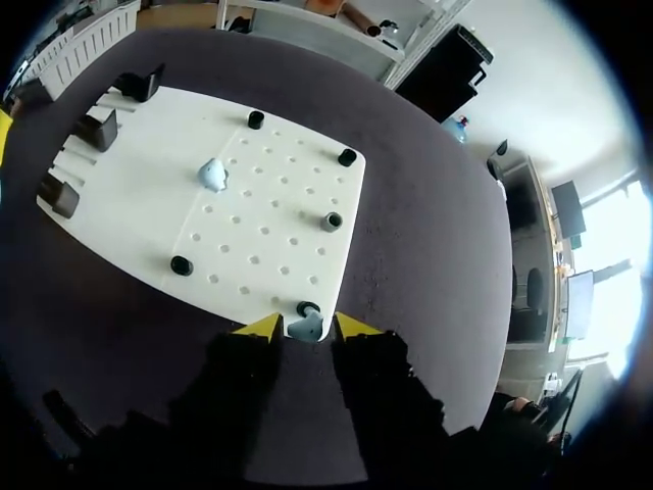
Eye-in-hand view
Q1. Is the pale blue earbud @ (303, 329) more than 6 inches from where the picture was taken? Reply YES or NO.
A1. NO

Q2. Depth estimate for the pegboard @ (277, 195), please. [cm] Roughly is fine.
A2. That's 15 centimeters.

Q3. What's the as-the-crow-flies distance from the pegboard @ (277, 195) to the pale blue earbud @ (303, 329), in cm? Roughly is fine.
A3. About 9 centimeters, straight-line.

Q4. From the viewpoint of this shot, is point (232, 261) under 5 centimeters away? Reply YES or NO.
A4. NO

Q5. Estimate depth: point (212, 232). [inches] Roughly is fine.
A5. I'd say 5 inches.

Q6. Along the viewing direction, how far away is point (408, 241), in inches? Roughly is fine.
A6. Maybe 7 inches.

